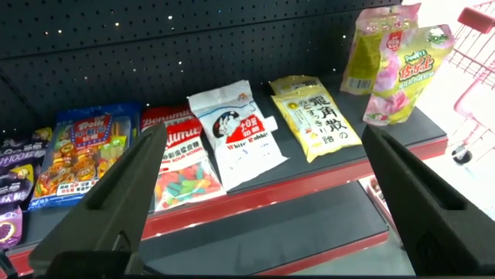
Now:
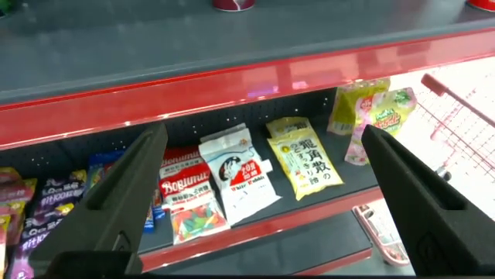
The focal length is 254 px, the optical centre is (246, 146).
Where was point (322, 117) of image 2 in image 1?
[335, 77]
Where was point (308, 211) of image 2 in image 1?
[322, 174]
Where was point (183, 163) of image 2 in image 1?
[171, 121]
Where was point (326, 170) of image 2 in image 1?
[342, 129]
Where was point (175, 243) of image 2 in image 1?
[157, 210]
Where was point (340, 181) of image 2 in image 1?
[359, 141]
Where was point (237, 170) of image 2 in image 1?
[235, 126]
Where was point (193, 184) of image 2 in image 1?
[181, 141]
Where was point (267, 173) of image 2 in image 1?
[272, 132]
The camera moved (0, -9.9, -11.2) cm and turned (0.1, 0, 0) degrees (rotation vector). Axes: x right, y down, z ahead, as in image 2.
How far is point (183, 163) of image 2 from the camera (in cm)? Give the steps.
Match in image 1: (171, 121)
Lens distortion: small
Corrected for the turn = (171, 121) rotated by (-0.1, 0, 0) degrees = (171, 121)
Disparity in y = 121 − 163 = -42 px
Pixels from centre = 121 − 146 = -25 px
Depth = (focal length × move down − pixels from centre × move ahead) / disparity = (254 × (-9.9) − (-25) × (-11.2)) / (-42) = (-2514.6 − 280) / (-42) = -2794.6 / (-42) = 66.5 cm
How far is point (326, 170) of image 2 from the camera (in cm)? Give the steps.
Match in image 1: (342, 129)
Lens distortion: small
Corrected for the turn = (342, 129) rotated by (-0.1, 0, 0) degrees = (342, 129)
Disparity in y = 129 − 170 = -41 px
Pixels from centre = 129 − 146 = -17 px
Depth = (focal length × move down − pixels from centre × move ahead) / disparity = (254 × (-9.9) − (-17) × (-11.2)) / (-41) = (-2514.6 − 190.4) / (-41) = -2705 / (-41) = 66.0 cm
